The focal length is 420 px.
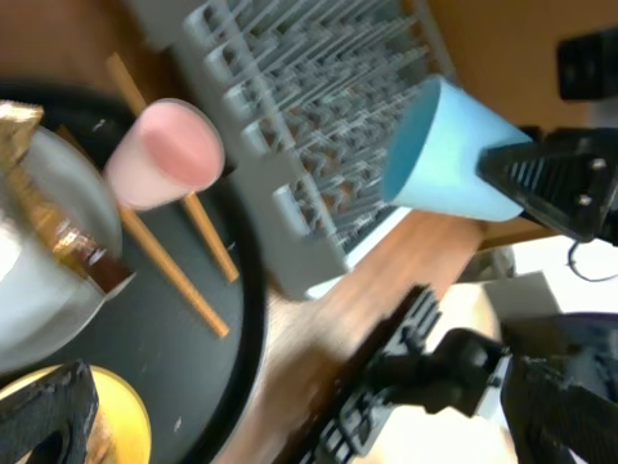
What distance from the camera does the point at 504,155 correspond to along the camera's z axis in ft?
0.814

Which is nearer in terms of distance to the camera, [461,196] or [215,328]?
[461,196]

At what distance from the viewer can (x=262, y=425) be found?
432 mm

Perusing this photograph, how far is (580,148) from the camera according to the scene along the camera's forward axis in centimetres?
23.9

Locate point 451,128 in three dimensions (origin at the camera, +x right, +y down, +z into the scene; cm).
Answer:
(8.4, -6.1, 24.8)

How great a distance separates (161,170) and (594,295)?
2.737m

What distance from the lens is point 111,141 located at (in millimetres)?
385

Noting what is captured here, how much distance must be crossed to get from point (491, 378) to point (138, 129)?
0.413m

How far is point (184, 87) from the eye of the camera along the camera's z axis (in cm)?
46.3

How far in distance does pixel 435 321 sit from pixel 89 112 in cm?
56.2

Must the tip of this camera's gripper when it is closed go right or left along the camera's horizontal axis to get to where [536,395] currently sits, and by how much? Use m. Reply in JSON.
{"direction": "right", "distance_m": 0.048}

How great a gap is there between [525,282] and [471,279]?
0.351 meters

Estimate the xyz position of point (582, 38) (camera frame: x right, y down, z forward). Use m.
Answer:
(0.178, -0.126, 0.273)

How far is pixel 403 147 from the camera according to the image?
0.279 m

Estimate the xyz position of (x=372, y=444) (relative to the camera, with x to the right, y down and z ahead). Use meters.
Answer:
(0.076, 0.252, 0.496)

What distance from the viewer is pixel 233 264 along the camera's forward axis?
452mm

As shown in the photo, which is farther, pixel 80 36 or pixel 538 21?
pixel 538 21

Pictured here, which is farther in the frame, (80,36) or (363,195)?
(363,195)

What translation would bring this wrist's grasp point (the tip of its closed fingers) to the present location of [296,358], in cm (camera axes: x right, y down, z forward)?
(-1.2, 11.3, 38.9)

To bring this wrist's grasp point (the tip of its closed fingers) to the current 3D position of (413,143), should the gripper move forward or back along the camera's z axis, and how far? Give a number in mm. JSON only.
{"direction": "forward", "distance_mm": 168}

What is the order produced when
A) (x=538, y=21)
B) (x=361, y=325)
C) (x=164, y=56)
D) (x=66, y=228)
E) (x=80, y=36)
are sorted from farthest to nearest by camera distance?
(x=538, y=21), (x=361, y=325), (x=164, y=56), (x=80, y=36), (x=66, y=228)

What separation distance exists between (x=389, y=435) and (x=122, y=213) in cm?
43.7

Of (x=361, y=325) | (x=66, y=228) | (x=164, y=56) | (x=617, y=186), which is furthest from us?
(x=361, y=325)

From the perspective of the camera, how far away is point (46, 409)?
7.6 cm

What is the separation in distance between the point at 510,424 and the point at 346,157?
0.543 m

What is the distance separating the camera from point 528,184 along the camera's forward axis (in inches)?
9.89

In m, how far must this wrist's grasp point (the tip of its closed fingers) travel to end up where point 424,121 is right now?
0.205
